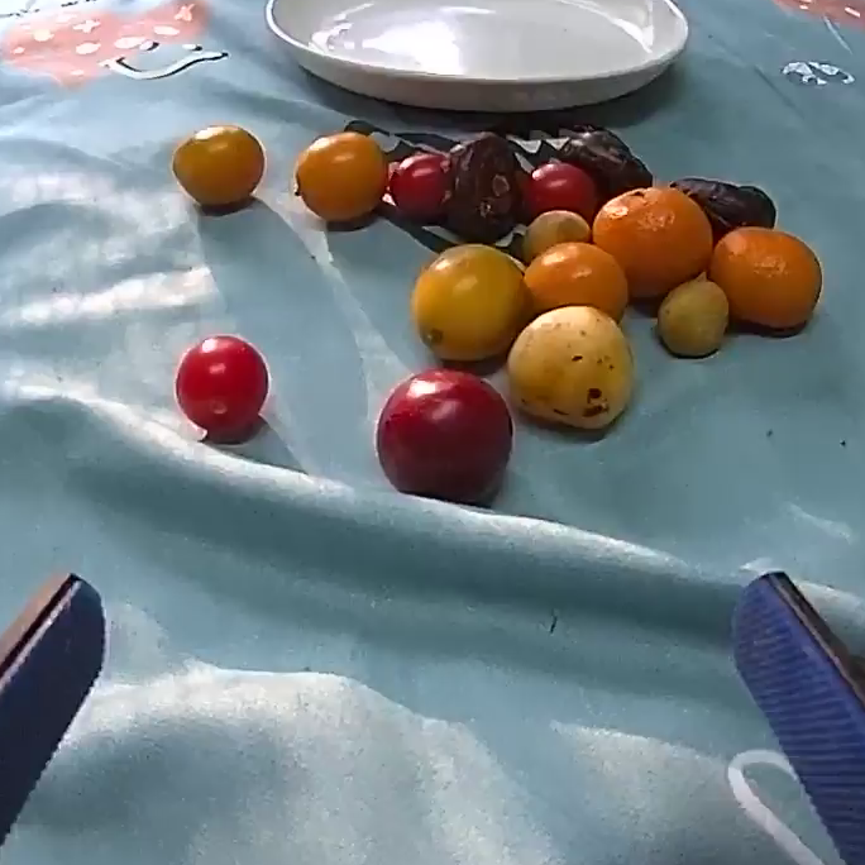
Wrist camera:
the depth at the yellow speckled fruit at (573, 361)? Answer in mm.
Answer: 226
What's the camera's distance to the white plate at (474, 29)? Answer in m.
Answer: 0.477
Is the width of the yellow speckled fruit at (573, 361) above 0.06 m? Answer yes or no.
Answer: no
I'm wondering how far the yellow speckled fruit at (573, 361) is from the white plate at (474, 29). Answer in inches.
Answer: 13.0
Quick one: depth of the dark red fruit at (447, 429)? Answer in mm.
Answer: 210
